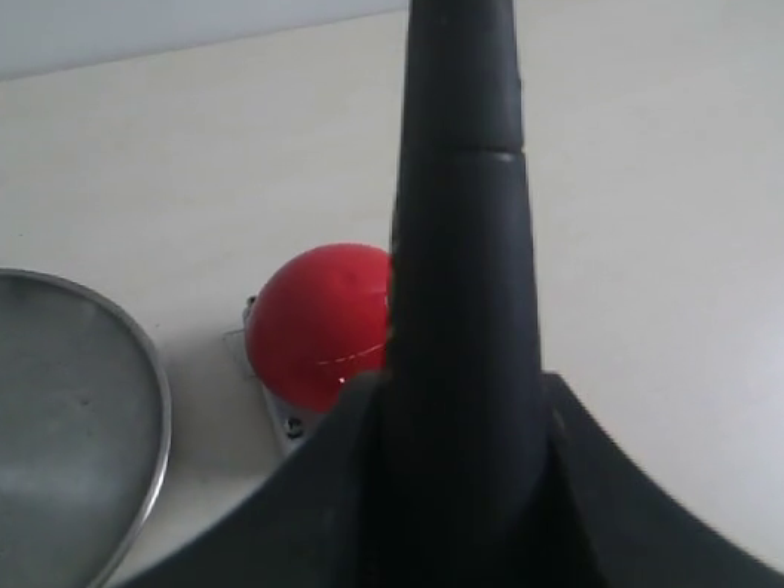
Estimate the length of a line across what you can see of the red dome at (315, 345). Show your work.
Physical size ≈ 7.4 cm
Edges: (313, 408), (319, 248)
Apparent size = sqrt((319 - 313)^2 + (408 - 248)^2) = 160 px
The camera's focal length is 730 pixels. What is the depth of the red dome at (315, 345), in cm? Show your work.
Distance from the camera = focal length * physical size / apparent size = 730 * 7.4 / 160 = 33.8 cm
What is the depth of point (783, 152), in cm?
57.3
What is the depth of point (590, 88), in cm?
59.6
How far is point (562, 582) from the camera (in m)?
0.084
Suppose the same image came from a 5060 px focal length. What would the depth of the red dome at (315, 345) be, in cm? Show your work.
Distance from the camera = focal length * physical size / apparent size = 5060 * 7.4 / 160 = 234.0 cm
